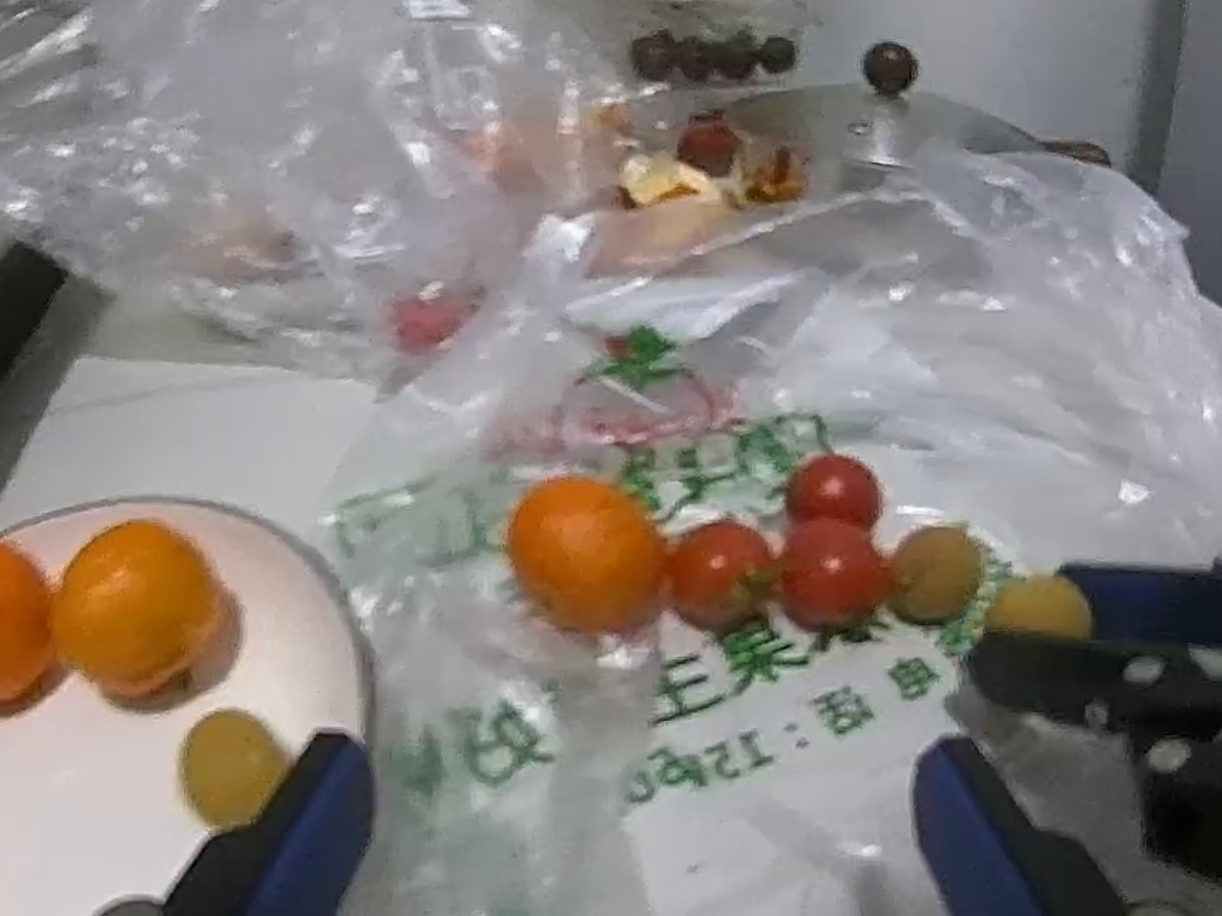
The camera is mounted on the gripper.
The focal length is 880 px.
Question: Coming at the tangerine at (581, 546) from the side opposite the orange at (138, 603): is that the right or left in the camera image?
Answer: right

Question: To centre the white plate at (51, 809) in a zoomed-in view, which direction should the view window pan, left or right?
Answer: left

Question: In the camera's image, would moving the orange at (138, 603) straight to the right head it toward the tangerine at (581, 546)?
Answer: yes

